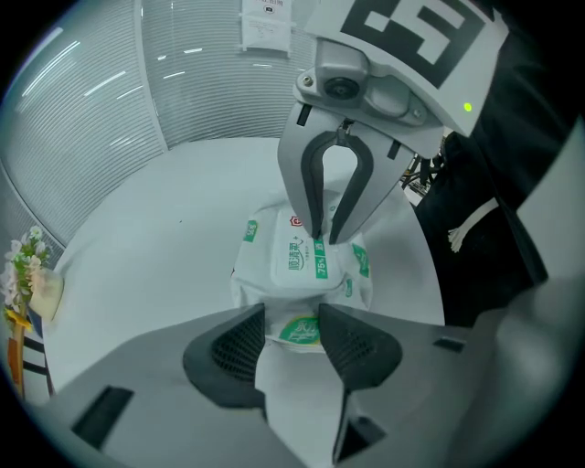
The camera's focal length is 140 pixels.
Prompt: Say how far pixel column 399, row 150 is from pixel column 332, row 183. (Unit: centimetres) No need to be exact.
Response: around 21 cm

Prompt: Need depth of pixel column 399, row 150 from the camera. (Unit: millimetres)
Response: around 75 mm

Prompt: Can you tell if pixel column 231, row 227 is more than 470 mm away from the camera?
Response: nope

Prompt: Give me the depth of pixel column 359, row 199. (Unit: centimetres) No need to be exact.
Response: around 10 cm

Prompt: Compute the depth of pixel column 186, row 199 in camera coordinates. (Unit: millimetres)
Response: around 238 mm

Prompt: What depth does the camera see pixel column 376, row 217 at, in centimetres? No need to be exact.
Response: around 22 cm

